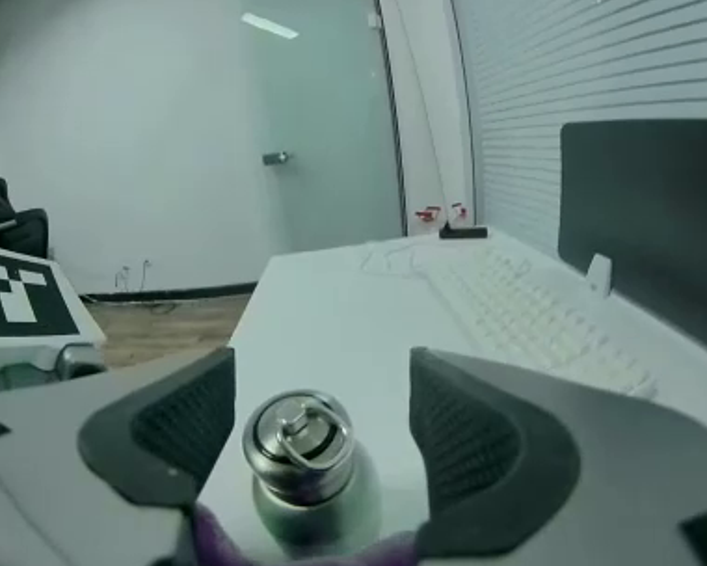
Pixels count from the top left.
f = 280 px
Query: Along the camera's depth axis, how much farther is point (x=235, y=47) than the upright bottle at pixel (x=300, y=470)? Reply in plain English.
Result: Point (x=235, y=47) sits 119.5 cm further back.
Query: Would point (x=183, y=267) be more than 400 cm from the camera in this shot? Answer yes or no.
Result: no
Query: Determine the additional camera distance of point (x=252, y=43) over point (x=229, y=458). Reply in plain English.
Result: Point (x=252, y=43) sits 105.9 cm further back.
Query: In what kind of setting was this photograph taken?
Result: The photograph was taken in an indoor office-like room with a glass door.
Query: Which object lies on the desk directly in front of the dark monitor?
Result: A white keyboard lies on the desk in front of the monitor.
Query: How much more depth does point (x=244, y=280) have than point (x=447, y=395)? Reply in plain English.
Result: 203.0 cm.
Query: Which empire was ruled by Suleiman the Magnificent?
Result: Suleiman the Magnificent ruled the Ottoman Empire.
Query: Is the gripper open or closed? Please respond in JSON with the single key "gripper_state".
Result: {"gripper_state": "open"}
